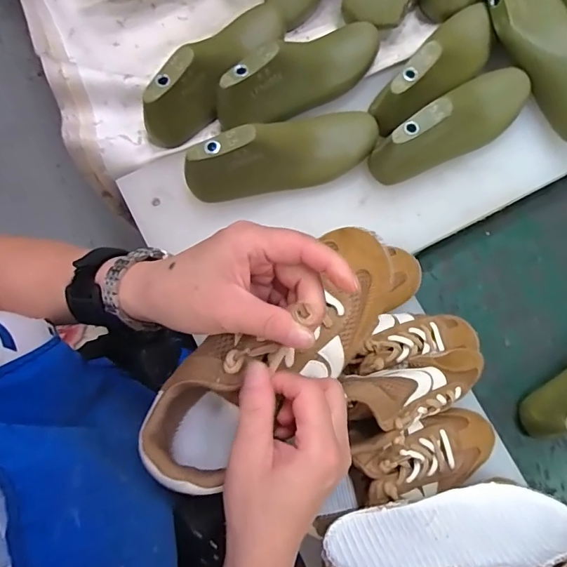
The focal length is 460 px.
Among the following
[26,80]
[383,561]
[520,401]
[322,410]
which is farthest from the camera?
[26,80]

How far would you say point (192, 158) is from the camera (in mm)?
476

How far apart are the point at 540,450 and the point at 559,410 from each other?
82 mm

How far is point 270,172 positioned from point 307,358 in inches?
10.93

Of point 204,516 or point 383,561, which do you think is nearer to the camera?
point 204,516

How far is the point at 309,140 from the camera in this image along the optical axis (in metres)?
0.508

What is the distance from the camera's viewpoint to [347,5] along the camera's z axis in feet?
1.908

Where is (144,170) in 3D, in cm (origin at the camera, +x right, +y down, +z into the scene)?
(-16.7, -13.5, 54.5)

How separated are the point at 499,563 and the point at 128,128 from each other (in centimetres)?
58.1

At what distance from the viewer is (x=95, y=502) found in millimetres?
226

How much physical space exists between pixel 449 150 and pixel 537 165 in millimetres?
120

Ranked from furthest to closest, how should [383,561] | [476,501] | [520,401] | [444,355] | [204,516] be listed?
[520,401], [444,355], [476,501], [383,561], [204,516]

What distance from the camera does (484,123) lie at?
554mm

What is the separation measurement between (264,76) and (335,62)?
0.111 metres

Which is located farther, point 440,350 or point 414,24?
point 414,24

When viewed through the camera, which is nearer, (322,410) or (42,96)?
(322,410)

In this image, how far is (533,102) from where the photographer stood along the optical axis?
571 millimetres

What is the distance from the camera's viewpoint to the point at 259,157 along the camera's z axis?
497 millimetres

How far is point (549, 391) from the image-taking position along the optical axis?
513 millimetres

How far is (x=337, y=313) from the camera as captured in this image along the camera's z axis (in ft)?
1.024

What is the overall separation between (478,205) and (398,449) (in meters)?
0.312

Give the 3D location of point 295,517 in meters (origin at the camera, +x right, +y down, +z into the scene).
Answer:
(0.007, 0.128, 0.250)

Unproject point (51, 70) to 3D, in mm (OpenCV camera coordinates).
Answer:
(-270, -248, 529)
